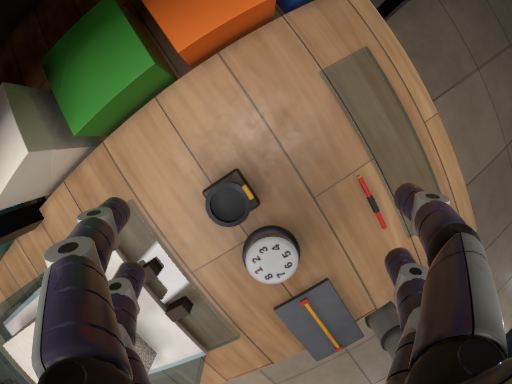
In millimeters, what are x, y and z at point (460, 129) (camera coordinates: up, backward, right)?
(403, -1294, 1317)

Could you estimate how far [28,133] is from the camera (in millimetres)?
313

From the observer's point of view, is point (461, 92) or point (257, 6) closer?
point (257, 6)

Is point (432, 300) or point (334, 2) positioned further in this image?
point (334, 2)

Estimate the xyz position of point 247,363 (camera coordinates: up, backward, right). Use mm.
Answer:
(-450, -585, -22)

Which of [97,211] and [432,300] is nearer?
[432,300]

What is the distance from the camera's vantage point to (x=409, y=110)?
1.532 ft

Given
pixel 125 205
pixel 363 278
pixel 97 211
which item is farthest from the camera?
pixel 363 278

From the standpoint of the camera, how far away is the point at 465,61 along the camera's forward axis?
3.951ft

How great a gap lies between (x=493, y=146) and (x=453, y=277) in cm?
207.9

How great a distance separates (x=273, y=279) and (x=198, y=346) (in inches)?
10.90

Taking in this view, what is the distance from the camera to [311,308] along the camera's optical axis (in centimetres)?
52.8

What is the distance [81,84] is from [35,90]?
0.131 metres

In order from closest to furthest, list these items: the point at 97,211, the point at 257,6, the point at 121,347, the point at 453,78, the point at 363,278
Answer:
the point at 121,347 < the point at 97,211 < the point at 257,6 < the point at 363,278 < the point at 453,78

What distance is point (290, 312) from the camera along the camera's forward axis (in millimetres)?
536

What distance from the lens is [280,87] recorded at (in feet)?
1.521

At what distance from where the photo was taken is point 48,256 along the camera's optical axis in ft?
0.302

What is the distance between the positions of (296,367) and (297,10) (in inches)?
80.67

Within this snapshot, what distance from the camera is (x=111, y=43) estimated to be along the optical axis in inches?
13.93

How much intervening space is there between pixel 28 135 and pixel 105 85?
160 millimetres

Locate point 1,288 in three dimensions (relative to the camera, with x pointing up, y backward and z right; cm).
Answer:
(-34.4, -56.9, -90.6)

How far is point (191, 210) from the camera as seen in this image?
50.8cm

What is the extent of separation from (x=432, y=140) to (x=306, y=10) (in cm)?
38.4
